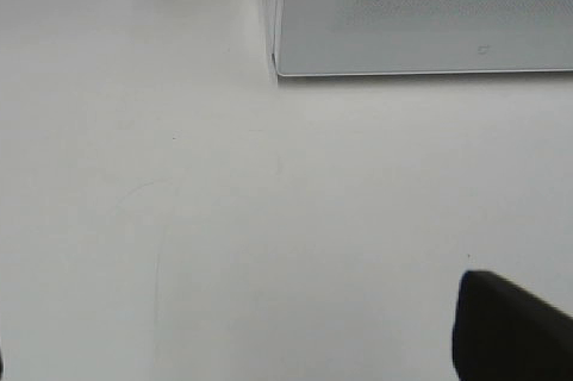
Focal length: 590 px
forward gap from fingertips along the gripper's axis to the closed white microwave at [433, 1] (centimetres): 39.6
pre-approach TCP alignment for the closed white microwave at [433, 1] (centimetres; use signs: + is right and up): 17.1, 4.5
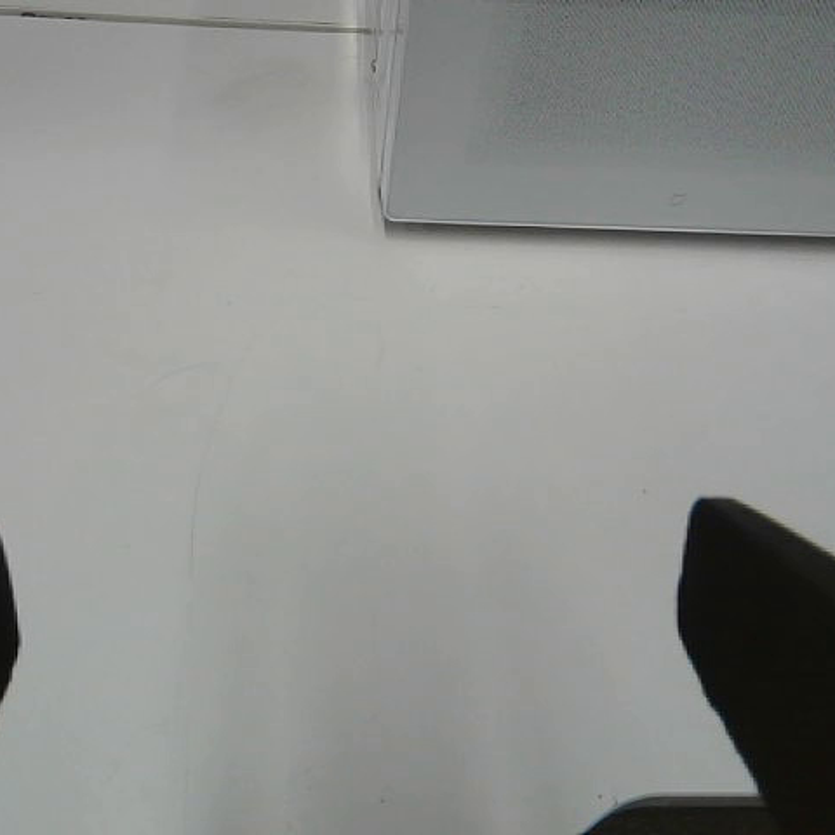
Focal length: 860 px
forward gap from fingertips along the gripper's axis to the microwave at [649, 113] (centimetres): 39.5
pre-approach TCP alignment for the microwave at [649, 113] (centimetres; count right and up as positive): 17.1, 4.0
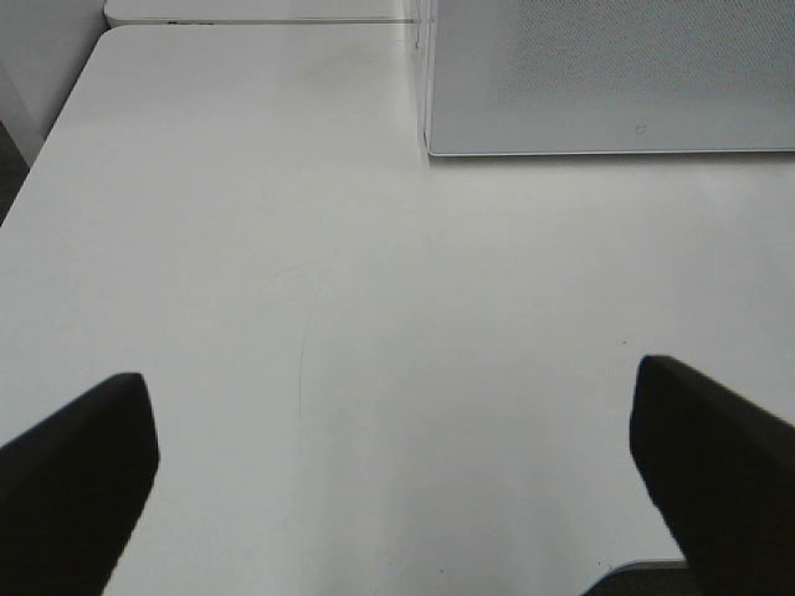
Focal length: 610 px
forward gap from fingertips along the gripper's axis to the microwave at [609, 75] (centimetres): 39.7
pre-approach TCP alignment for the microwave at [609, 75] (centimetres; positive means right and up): 17.2, 4.4
